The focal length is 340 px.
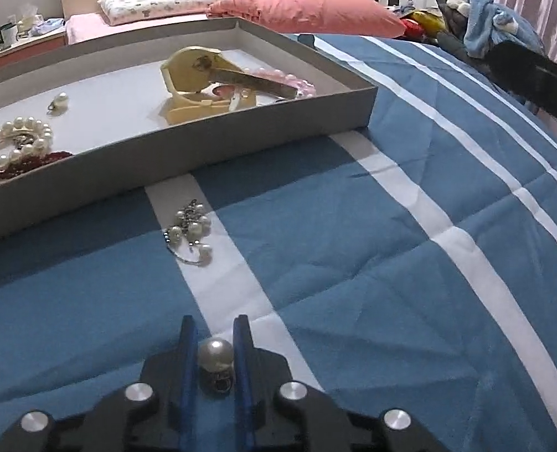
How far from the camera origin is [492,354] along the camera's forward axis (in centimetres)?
13.3

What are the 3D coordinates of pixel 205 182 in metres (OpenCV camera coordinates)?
(-0.038, -0.023, 0.178)

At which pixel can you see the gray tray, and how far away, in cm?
(128, 160), 15.0 cm

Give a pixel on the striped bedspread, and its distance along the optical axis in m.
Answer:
[383,271], 0.156 m

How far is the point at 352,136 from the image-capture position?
0.23 m

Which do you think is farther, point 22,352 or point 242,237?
point 242,237

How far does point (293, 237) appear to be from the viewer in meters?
0.16

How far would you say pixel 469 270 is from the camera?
166 millimetres

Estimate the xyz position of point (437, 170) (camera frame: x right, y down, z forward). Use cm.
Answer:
(11.6, -4.0, 22.6)

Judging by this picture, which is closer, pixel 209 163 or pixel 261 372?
pixel 261 372

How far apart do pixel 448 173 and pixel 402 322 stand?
0.14 metres

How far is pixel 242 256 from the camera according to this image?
0.15 metres

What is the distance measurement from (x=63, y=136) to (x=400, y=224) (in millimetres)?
221

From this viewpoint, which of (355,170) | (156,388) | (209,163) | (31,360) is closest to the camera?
(156,388)

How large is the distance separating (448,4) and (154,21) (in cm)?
165.5

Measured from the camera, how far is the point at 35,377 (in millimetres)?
94

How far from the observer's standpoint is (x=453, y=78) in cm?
41.1

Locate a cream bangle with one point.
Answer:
(199, 66)

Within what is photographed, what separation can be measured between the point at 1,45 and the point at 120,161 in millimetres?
1886

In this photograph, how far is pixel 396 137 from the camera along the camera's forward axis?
0.807ft
